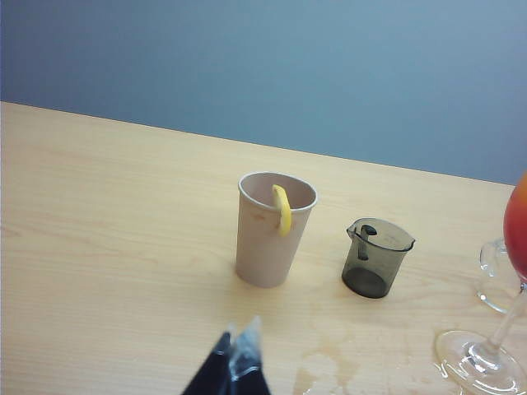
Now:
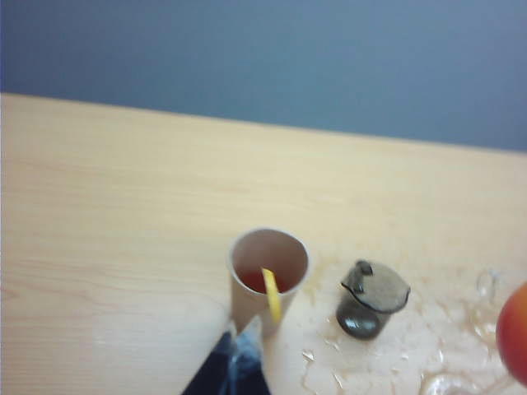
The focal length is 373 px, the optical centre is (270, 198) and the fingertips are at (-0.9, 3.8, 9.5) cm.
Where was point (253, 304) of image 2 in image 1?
[262, 225]
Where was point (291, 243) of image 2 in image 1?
[298, 183]
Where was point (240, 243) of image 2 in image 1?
[250, 178]
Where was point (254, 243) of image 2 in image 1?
[263, 181]
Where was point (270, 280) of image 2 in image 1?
[283, 195]
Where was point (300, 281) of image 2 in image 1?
[310, 205]
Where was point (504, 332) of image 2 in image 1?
[510, 227]
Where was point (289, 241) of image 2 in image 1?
[296, 181]
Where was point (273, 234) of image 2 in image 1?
[280, 177]
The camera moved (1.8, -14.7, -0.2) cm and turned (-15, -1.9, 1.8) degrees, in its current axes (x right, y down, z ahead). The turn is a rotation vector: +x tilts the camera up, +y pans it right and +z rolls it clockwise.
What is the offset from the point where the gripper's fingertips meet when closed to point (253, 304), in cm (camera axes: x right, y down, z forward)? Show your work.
Same point in image 1: (262, 225)
Lens distortion: small
With the camera's turn undone = (262, 225) rotated by (15, 1.9, -1.8) degrees = (274, 126)
Disparity in y = 126 - 304 = -178 px
Pixels from centre = 126 - 198 = -72 px
Depth = (focal length × move down - pixels from centre × move ahead) / disparity = (373 × (-14.7) - (-72) × (-0.2)) / (-178) = (-5483.1 - 14.4) / (-178) = -5497.5 / (-178) = 30.9 cm
Right of the camera = (x - centre x) × depth / focal length = (253 - 270) × 30.9 / 373 = -1.4 cm
Down from the camera = (y - centre y) × depth / focal length = (304 - 198) × 30.9 / 373 = 8.8 cm
Offset = (right, down, depth) - fingertips = (-1.4, 8.8, 30.9) - (-0.9, 3.8, 9.5) = (-0.5, 5.0, 21.4) cm
Between the fingers? no
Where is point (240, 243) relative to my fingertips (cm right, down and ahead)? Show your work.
Same point in image 1: (250, 178)
Lens distortion: small
With the camera's turn undone = (250, 178) rotated by (15, 1.9, -1.8) degrees = (260, 77)
Disparity in y = 77 - 243 = -166 px
Pixels from centre = 77 - 198 = -121 px
Depth = (focal length × move down - pixels from centre × move ahead) / disparity = (373 × (-14.7) - (-121) × (-0.2)) / (-166) = (-5483.1 - 24.2) / (-166) = -5507.3 / (-166) = 33.2 cm
Right of the camera = (x - centre x) × depth / focal length = (240 - 270) × 33.2 / 373 = -2.7 cm
Down from the camera = (y - centre y) × depth / focal length = (243 - 198) × 33.2 / 373 = 4.0 cm
Offset = (right, down, depth) - fingertips = (-2.7, 4.0, 33.2) - (-0.9, 3.8, 9.5) = (-1.8, 0.2, 23.7) cm
Between the fingers? no
